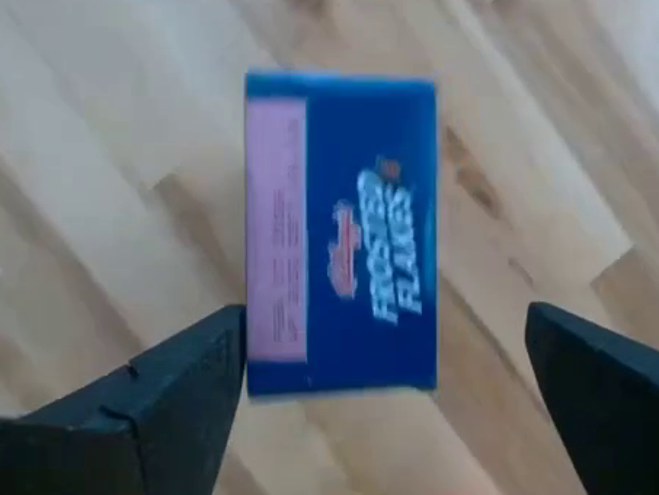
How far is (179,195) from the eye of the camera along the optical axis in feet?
0.713

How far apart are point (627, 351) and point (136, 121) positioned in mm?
209

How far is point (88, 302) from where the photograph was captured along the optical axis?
0.215 metres

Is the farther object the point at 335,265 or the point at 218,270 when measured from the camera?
the point at 218,270

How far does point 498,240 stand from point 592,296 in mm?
57

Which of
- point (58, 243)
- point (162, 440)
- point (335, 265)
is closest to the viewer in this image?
point (162, 440)

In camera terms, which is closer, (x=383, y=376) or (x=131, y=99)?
(x=383, y=376)

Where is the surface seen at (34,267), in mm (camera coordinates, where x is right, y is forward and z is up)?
(-130, 213, -9)

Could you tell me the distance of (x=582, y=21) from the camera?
231 millimetres

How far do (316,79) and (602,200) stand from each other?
193 mm

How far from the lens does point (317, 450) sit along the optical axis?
223 mm

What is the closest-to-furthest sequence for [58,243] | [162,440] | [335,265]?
[162,440] → [335,265] → [58,243]

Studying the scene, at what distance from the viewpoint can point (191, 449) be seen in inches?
3.01

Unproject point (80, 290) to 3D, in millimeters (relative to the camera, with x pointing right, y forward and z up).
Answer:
(-111, 215, -19)

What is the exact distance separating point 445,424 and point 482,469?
0.097 ft

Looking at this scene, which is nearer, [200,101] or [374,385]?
[374,385]

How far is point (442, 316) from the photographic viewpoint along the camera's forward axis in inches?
8.93

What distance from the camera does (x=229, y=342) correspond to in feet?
0.297

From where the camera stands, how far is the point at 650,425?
6.7 cm

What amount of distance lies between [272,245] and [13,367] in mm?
177

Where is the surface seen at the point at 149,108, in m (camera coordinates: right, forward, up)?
(-0.081, 0.216, 0.063)

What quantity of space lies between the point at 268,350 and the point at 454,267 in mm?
147

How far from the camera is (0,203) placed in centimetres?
21.2
